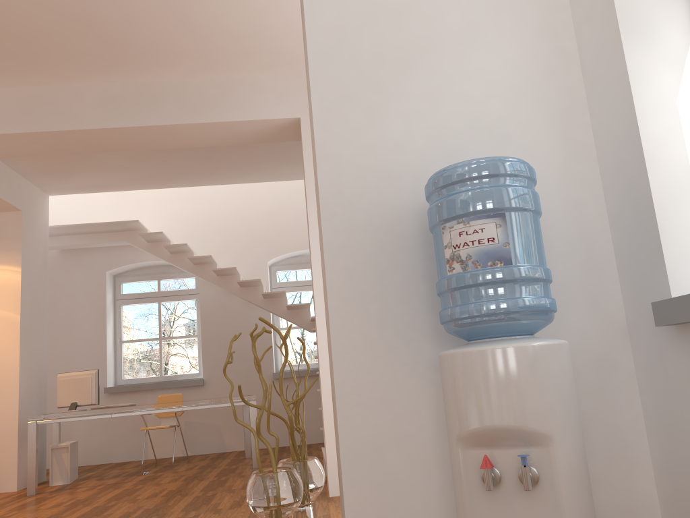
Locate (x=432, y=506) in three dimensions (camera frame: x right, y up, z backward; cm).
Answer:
(31, -86, -209)

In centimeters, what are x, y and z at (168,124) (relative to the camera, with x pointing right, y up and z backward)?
(-145, 110, -489)

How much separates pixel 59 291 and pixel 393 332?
7.54 meters

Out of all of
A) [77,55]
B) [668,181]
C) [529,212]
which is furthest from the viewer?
[77,55]

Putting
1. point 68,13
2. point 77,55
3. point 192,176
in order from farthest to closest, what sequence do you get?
point 192,176, point 77,55, point 68,13

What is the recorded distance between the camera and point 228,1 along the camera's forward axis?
4.03 m

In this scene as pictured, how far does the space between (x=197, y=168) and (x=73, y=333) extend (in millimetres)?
3237

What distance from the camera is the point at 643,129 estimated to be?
2088mm

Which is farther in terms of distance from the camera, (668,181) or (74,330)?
(74,330)

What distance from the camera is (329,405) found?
4.51 metres

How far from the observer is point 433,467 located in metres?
2.11

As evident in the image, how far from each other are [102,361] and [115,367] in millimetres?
366

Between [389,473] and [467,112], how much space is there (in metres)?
1.41

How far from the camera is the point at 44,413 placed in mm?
6905

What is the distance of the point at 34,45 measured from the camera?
433 centimetres

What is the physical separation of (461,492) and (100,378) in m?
7.49

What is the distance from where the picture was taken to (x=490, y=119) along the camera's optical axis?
2.39m

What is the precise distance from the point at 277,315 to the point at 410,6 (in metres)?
5.98

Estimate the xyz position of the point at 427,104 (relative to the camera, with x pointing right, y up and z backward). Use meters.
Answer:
(0.33, 0.62, -2.39)

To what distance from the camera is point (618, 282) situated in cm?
229

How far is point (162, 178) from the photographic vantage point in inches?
284

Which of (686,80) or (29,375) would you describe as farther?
(29,375)

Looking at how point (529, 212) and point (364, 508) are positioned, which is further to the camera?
point (364, 508)
